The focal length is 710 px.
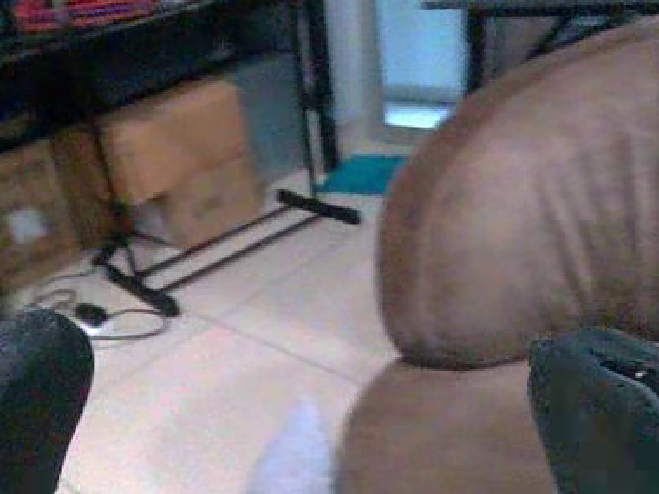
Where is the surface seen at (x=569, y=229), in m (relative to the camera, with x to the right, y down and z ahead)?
(0.276, -0.018, 0.857)

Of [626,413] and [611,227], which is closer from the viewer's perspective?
[626,413]

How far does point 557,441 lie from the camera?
0.305 feet

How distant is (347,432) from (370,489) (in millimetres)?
102

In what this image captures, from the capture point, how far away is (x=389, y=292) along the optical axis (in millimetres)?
859

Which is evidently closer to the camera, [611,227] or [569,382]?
[569,382]

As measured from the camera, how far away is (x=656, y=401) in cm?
7.3

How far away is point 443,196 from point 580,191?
0.522 ft

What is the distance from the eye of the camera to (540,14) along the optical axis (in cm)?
112.5

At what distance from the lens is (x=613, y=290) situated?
0.877 metres

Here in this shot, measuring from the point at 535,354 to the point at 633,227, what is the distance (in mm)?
824

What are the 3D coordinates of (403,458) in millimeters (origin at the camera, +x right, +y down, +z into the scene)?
(76, 220, 732)

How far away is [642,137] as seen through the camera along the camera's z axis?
0.852m

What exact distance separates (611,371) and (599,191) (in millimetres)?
828

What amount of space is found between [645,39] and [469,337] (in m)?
0.406

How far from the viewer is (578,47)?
0.917 metres

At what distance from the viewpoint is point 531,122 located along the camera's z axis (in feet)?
2.817

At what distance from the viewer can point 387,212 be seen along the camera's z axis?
2.829 feet

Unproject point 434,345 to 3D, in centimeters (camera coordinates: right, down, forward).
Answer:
(12.5, 12.0, 86.2)

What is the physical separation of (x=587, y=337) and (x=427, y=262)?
744 mm
